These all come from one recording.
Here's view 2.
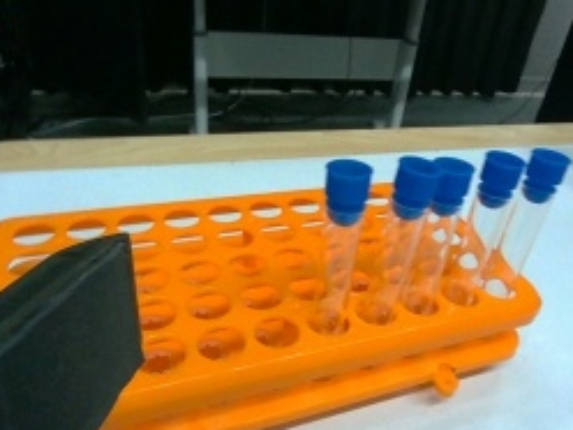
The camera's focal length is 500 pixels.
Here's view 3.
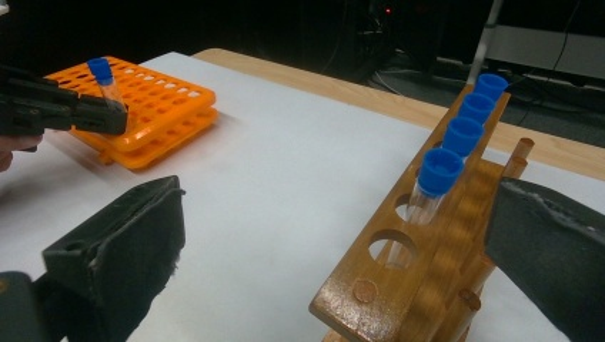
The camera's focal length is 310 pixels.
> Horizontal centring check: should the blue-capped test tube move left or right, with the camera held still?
right
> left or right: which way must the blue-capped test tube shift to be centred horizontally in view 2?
left
